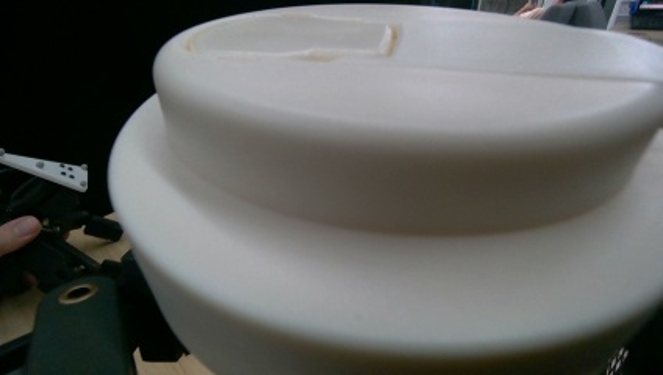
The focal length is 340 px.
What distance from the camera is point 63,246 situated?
0.309 m

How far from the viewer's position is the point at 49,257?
30.3 centimetres

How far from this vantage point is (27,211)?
0.990ft

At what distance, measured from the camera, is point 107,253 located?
404 mm

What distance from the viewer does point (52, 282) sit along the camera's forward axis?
0.307 metres

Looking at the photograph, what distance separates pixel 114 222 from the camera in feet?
1.346

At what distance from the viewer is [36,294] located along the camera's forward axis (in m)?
0.351

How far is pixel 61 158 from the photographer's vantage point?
451 millimetres
